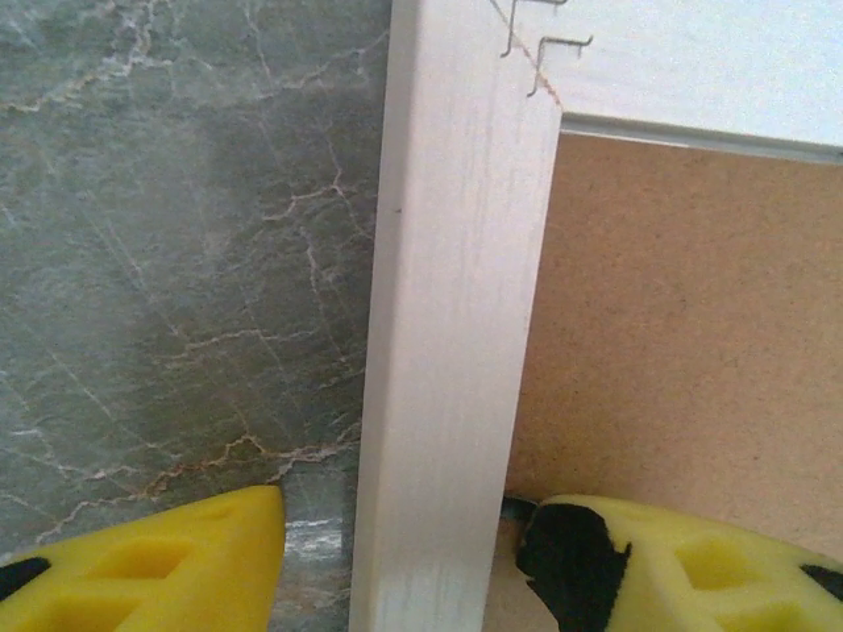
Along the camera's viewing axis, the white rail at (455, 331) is 6.5 cm out.
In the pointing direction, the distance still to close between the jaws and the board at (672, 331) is 0.7 cm.
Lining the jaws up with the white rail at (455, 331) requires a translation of 0.4 cm right and 4.2 cm up.
